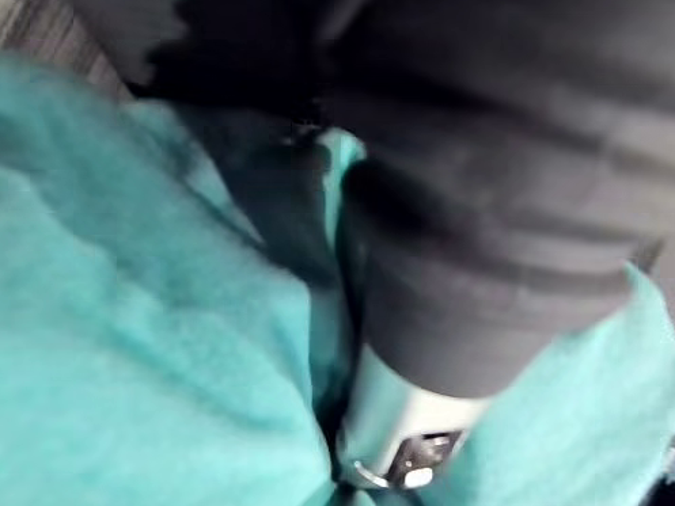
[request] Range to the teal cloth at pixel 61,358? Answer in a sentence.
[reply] The teal cloth at pixel 61,358 sits 5.8 centimetres from the camera.
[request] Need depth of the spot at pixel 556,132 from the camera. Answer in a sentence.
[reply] The spot at pixel 556,132 has a depth from the camera of 6.2 centimetres.
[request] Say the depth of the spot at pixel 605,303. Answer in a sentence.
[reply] Measured from the camera, the spot at pixel 605,303 is 7.5 centimetres away.
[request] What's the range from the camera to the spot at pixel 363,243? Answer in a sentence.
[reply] Measured from the camera, the spot at pixel 363,243 is 7.6 centimetres away.
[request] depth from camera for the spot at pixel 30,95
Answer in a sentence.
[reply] The spot at pixel 30,95 sits 7.6 centimetres from the camera.
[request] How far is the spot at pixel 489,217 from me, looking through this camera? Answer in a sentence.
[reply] The distance between the lens and the spot at pixel 489,217 is 6.8 centimetres.
